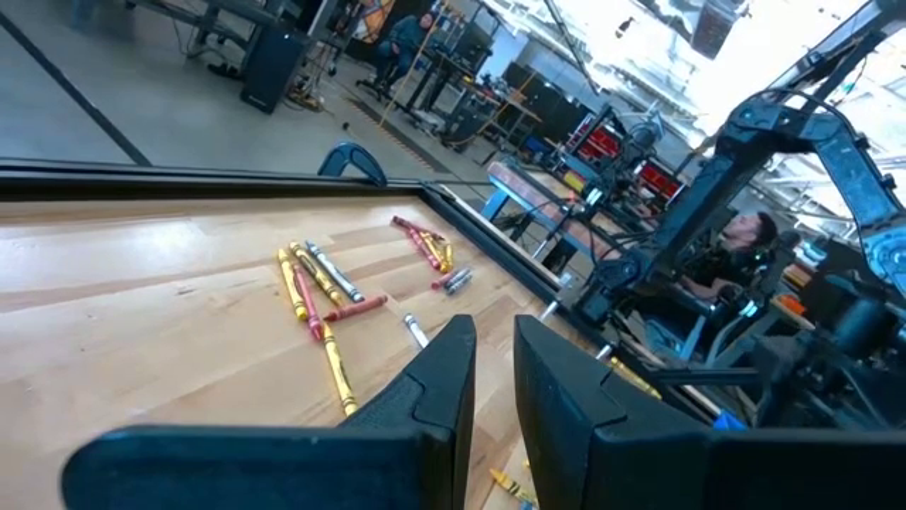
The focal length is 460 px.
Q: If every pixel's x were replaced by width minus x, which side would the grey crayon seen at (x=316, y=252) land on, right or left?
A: right
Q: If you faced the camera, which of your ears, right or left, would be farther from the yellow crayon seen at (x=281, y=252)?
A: left
